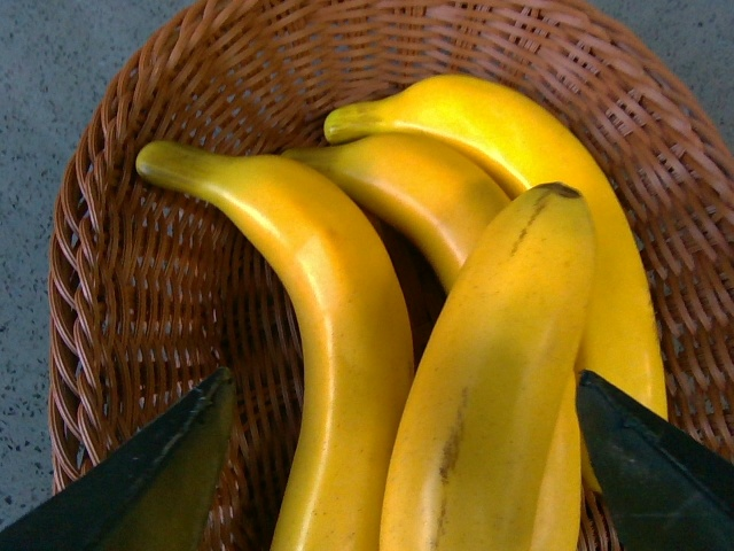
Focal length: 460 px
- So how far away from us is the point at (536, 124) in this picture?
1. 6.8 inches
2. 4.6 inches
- 1
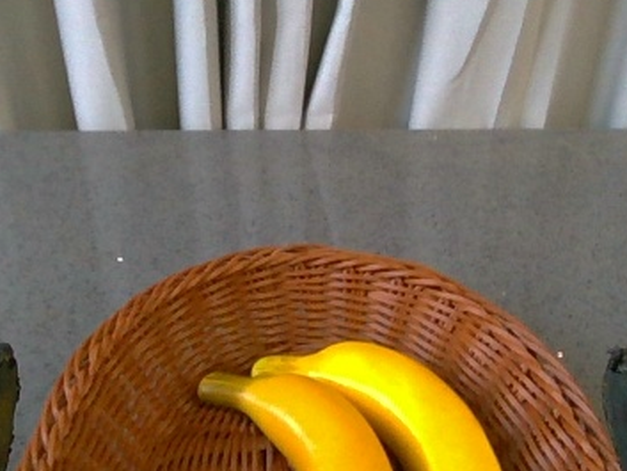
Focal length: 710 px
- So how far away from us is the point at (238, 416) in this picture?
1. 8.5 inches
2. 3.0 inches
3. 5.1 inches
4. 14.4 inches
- 4
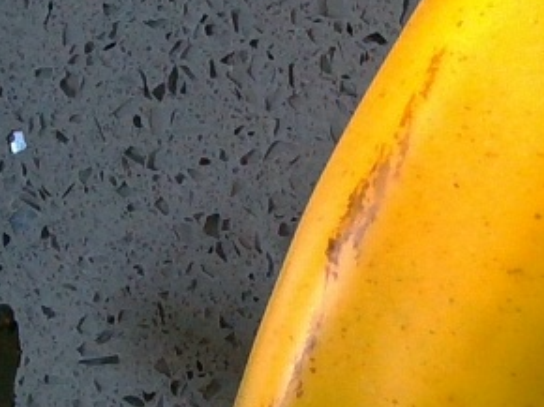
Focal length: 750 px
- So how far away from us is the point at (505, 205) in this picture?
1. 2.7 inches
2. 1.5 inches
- 1
